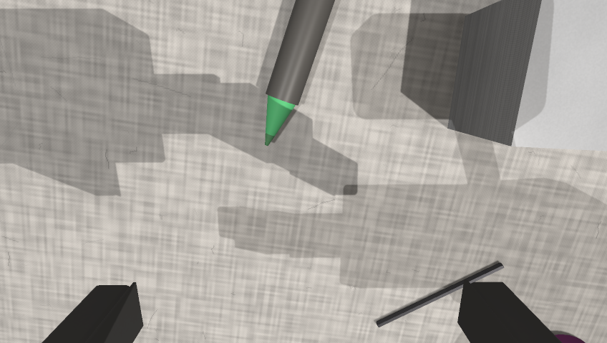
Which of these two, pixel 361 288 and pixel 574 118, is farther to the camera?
pixel 361 288

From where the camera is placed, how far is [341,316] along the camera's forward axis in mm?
198

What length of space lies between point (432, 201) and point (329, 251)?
0.063 meters

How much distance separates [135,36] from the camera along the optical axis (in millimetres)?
158

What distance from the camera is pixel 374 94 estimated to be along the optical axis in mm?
166

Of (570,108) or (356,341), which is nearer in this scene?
(570,108)

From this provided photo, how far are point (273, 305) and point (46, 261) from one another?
13.2 cm

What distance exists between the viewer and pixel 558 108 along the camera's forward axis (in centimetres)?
11.5

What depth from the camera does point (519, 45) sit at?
116 millimetres

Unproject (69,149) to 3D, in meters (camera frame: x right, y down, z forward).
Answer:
(-0.122, -0.011, 0.172)

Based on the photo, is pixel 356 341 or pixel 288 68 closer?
pixel 288 68

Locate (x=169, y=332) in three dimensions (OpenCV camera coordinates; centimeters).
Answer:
(-8.1, 9.8, 20.0)

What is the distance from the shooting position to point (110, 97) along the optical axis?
0.543 feet

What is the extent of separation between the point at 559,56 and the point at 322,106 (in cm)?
9.5

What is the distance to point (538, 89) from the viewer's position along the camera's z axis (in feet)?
0.371

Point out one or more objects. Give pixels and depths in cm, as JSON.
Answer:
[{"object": "cube", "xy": [534, 74], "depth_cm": 11.2}]

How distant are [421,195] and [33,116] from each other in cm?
20.6

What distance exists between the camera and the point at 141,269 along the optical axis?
18.9 centimetres
